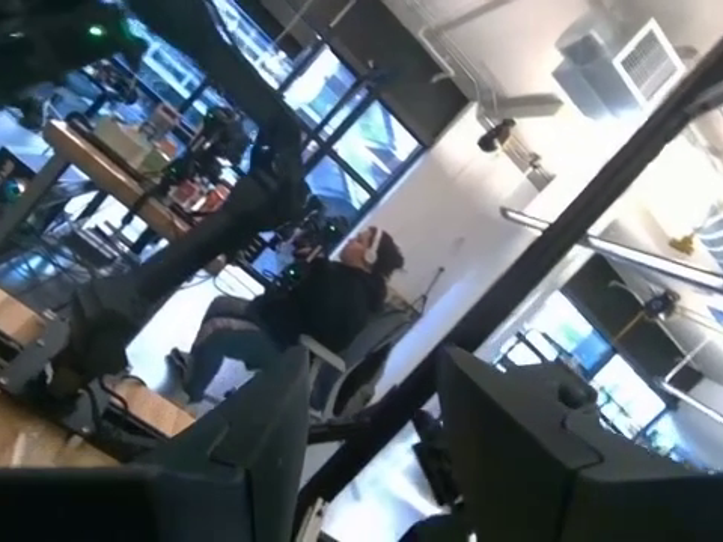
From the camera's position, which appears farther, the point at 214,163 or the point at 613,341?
the point at 613,341

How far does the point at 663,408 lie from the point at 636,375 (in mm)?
424

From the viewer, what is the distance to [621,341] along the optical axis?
15.726 ft

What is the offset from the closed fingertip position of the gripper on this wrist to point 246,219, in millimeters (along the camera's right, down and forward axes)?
(-145, -83, 478)

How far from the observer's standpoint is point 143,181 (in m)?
1.838

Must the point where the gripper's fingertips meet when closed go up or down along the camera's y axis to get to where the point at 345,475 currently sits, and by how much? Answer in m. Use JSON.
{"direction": "down", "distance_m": 0.262}

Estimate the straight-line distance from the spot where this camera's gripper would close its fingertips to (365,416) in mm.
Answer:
579

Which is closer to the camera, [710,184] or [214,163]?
[214,163]

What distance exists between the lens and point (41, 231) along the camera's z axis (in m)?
2.267

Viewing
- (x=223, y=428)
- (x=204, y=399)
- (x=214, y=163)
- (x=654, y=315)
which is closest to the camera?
(x=223, y=428)

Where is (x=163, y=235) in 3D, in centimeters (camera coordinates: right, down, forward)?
(-72.5, -12.9, 174.8)

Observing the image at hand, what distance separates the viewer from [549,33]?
10.381 ft

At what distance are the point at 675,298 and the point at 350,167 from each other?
321.8 cm

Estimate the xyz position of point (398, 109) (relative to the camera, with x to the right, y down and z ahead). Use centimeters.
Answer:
(32.8, -146.6, 445.0)

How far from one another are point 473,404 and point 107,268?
2.701 m

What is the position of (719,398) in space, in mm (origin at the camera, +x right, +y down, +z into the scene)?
(3306, 1180, 4628)

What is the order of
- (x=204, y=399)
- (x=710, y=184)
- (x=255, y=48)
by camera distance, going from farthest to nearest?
(x=255, y=48)
(x=710, y=184)
(x=204, y=399)

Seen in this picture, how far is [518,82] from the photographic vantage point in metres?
3.838

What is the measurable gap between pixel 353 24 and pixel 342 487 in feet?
14.308

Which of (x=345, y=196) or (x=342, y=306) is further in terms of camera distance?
(x=345, y=196)

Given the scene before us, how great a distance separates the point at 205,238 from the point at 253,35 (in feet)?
13.818

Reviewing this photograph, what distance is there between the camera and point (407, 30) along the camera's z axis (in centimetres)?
436.5

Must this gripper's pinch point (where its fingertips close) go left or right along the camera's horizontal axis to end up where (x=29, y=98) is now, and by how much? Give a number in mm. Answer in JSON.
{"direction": "left", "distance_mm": 297}

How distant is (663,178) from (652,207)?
1.209ft

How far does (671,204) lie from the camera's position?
3.172m

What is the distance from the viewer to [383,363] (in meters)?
2.407

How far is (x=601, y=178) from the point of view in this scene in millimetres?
641
